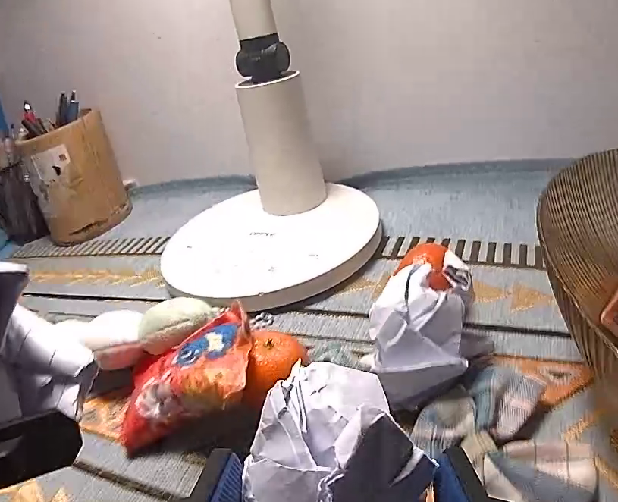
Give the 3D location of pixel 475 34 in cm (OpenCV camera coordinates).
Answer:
(11.5, -16.0, 29.6)

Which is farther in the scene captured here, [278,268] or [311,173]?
[311,173]

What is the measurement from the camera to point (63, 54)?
1.408 ft

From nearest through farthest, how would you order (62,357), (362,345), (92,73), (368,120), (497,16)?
1. (62,357)
2. (362,345)
3. (497,16)
4. (368,120)
5. (92,73)

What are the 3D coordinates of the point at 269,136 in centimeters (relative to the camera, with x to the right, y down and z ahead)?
(-2.7, -8.0, 31.9)

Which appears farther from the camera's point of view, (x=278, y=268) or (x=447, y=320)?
(x=278, y=268)

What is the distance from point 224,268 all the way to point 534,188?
24.7cm

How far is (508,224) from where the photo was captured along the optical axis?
0.310m

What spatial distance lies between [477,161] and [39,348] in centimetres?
32.9

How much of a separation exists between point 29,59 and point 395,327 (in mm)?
521

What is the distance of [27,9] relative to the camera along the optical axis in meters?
0.414

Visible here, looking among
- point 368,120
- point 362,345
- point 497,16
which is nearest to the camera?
point 362,345

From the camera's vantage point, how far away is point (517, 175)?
1.146ft

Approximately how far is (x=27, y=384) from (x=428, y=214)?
0.285 meters

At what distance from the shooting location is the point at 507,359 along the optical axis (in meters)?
0.207

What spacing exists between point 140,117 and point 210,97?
8.9cm

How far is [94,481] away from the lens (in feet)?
0.622

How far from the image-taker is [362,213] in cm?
32.7

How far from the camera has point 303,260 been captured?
0.949 ft

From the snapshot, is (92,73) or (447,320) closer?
(447,320)

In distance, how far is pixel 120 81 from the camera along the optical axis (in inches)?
16.65

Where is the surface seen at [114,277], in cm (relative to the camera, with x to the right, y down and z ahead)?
(-15.8, 1.7, 35.8)

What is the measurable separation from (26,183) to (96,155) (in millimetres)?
112
